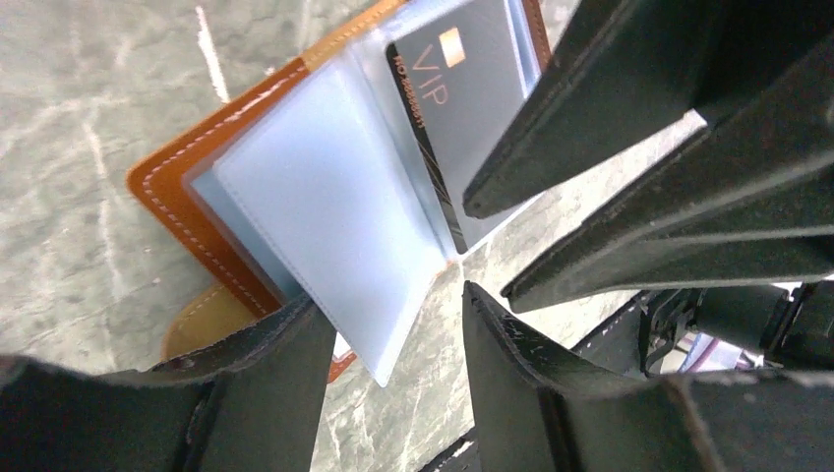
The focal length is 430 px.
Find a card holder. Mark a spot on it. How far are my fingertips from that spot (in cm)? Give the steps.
Where the fingertips would meet: pixel (398, 288), depth: about 14.9 cm
Card holder: pixel (308, 213), depth: about 11.5 cm
Ahead = object depth - fingertip depth = 11.5 - 14.9 = -3.4 cm
Right of the fingertips: about -2.3 cm
Down from the fingertips: about -2.4 cm
Total distance = sqrt(ahead^2 + right^2 + down^2) = sqrt((-3.4)^2 + (-2.3)^2 + (-2.4)^2) = 4.8 cm
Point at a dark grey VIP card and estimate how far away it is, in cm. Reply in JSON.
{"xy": [452, 61], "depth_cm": 14.8}
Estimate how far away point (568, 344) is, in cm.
28.6
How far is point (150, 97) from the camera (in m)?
0.107
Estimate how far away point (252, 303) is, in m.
0.133
